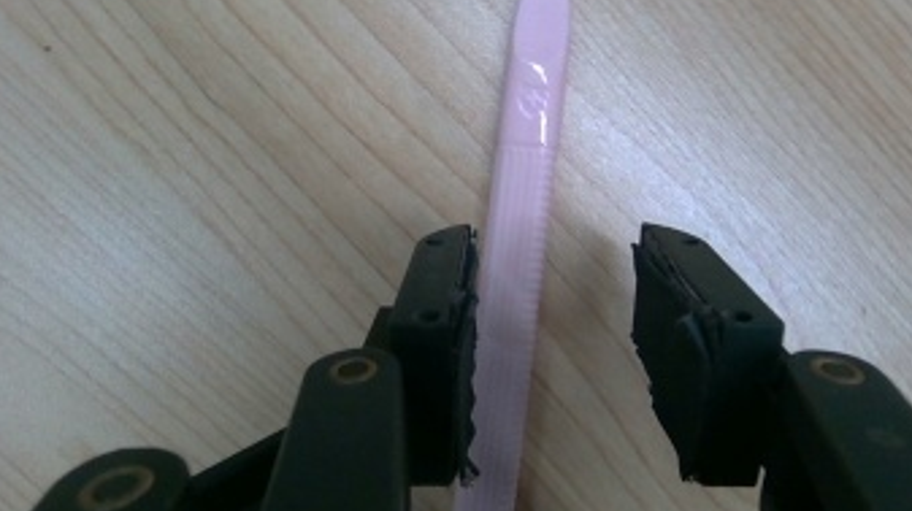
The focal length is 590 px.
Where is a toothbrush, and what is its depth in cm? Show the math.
Location: (512, 244)
Endpoints: (485, 231), (544, 237)
Size in pixels = sqrt((544 - 485)**2 + (237 - 231)**2) = 59 px
Physical size ~ 1.3 cm
Distance = focal length * physical size / size in pixels = 590 * 1.3 / 59 = 13.0 cm
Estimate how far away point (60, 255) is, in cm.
12.8
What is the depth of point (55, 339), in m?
0.129
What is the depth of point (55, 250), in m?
0.128
